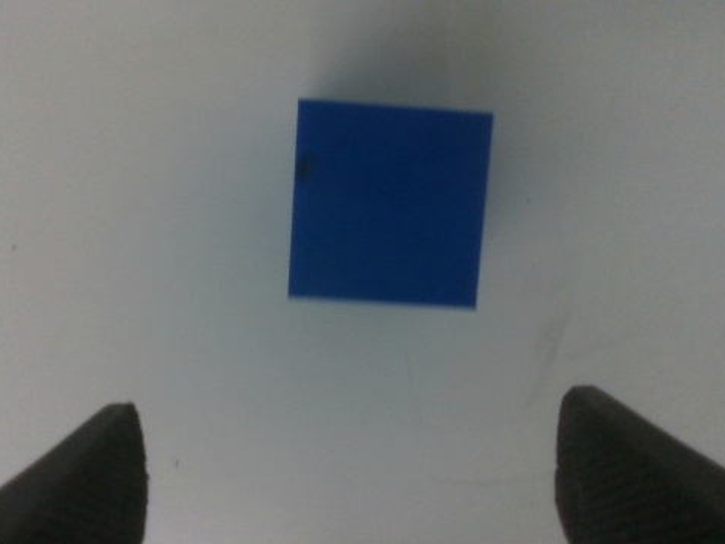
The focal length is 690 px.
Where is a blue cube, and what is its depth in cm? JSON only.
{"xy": [388, 201], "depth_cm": 17.0}
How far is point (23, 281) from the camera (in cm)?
22.3
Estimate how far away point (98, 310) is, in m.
0.23
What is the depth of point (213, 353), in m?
0.23
